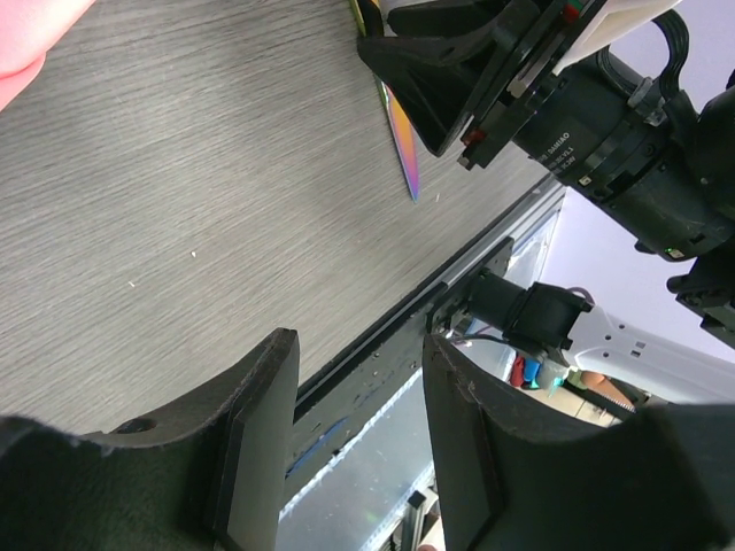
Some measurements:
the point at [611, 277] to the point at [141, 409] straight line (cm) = 79
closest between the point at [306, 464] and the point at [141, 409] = point at [141, 409]
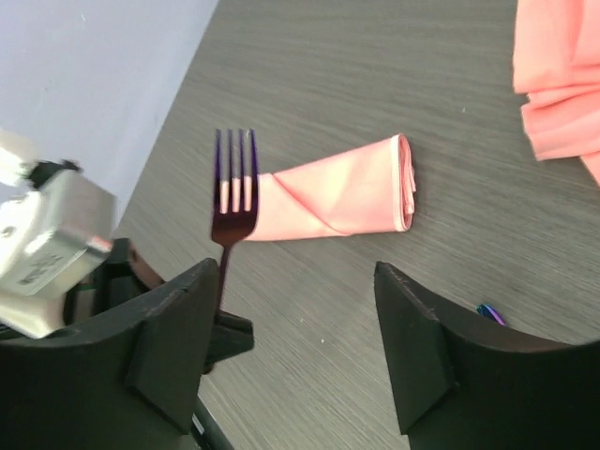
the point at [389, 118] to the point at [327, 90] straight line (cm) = 10
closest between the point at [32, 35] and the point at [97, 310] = point at [97, 310]
